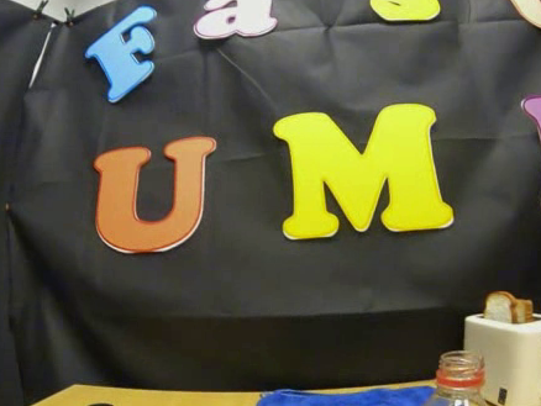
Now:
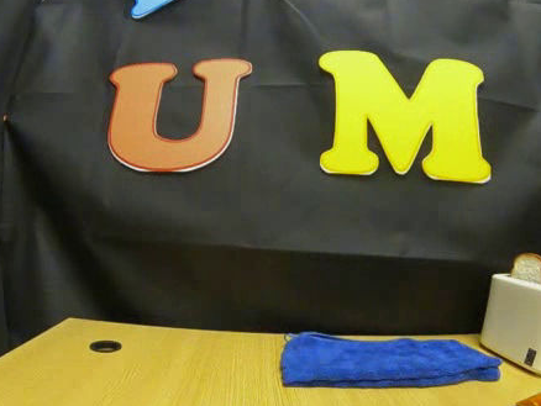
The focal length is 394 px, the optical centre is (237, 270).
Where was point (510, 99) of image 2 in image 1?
[467, 133]
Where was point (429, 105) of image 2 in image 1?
[382, 157]
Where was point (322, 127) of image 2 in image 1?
[283, 195]
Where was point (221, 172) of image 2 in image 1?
[196, 248]
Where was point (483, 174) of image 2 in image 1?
[445, 218]
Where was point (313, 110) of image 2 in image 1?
[273, 179]
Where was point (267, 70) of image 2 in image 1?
[229, 144]
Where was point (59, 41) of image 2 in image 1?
[48, 128]
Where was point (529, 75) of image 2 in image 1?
[485, 103]
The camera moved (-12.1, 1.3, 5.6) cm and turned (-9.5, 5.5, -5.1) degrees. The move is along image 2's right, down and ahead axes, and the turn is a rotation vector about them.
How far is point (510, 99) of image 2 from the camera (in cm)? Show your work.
In image 1: (467, 133)
Lens distortion: too large to triangulate
Depth by eye ≈ 58.4 cm
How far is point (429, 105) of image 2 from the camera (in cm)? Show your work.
In image 1: (382, 157)
Lens distortion: too large to triangulate
Depth by eye ≈ 63.0 cm
